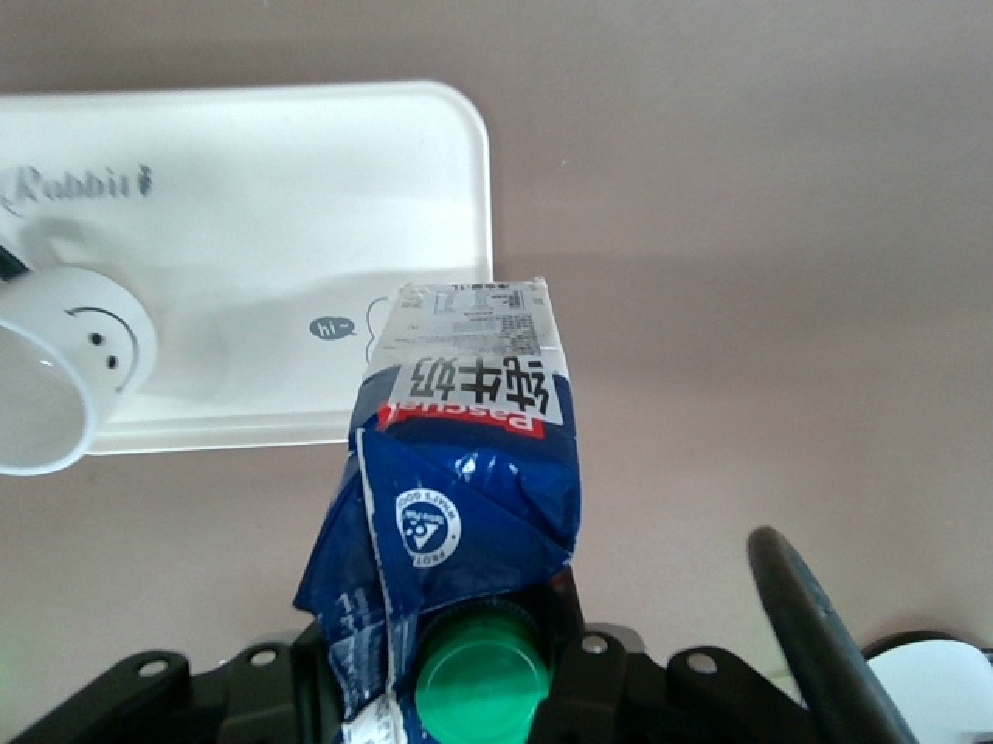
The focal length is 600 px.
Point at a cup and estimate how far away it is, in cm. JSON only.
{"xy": [78, 337], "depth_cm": 29.8}
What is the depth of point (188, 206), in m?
0.34
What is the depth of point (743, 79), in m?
0.33
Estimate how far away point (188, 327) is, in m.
0.37
